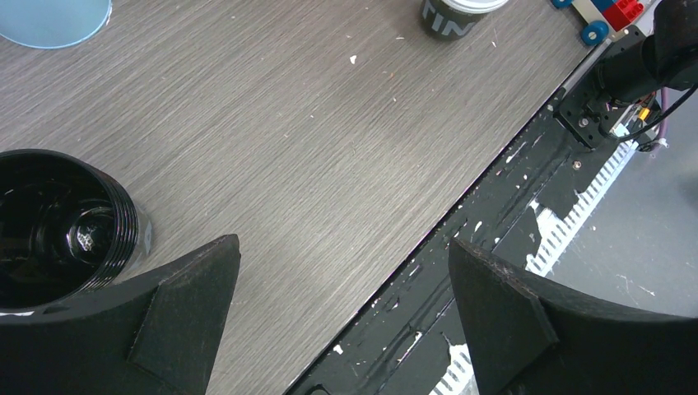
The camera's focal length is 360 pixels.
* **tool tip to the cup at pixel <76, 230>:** 243 mm
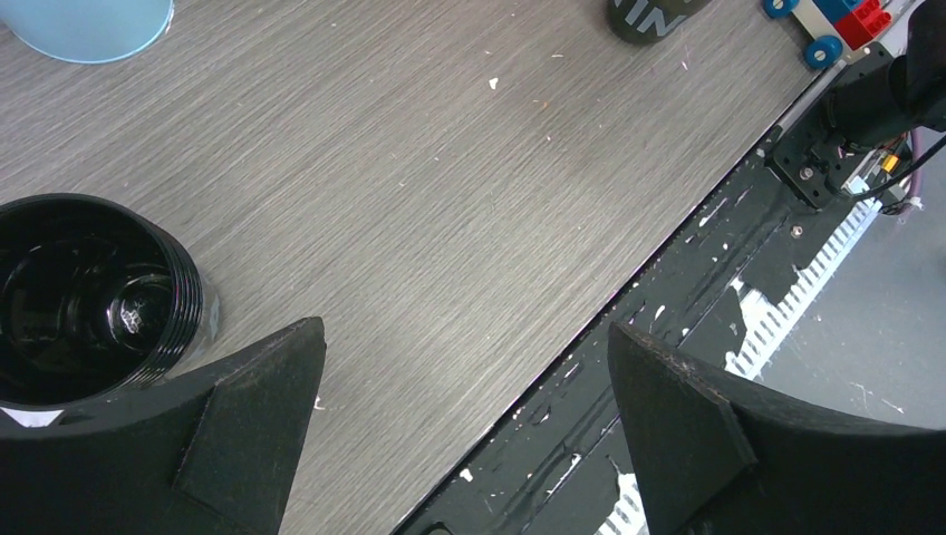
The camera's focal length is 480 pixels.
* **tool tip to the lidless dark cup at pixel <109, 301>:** 240 mm
